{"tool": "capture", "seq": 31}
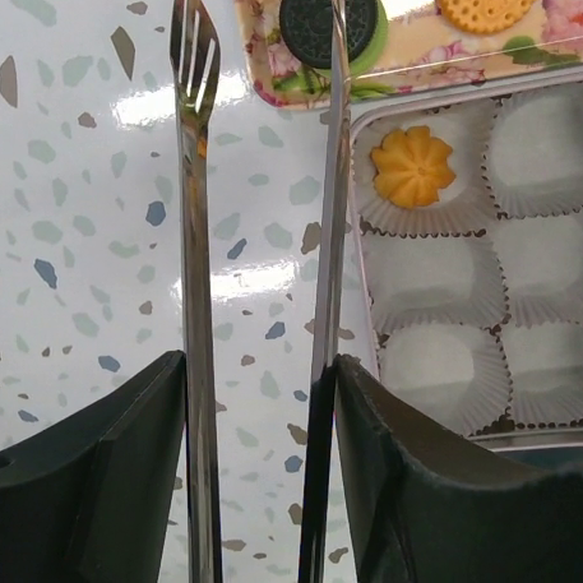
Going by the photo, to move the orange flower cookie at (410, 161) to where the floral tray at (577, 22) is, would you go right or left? right
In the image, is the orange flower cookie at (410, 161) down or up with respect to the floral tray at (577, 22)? down
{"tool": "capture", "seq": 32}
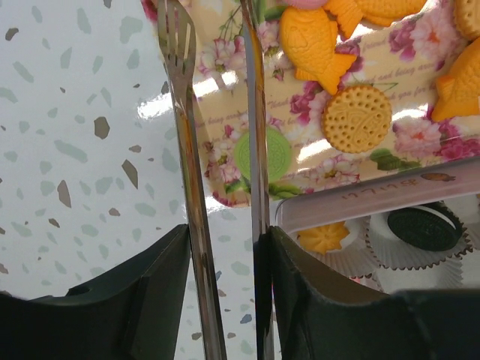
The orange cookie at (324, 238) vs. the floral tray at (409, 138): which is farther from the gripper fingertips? floral tray
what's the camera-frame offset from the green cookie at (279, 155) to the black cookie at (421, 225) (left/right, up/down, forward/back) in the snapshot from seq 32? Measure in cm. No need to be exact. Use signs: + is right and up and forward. (+10, -5, -2)
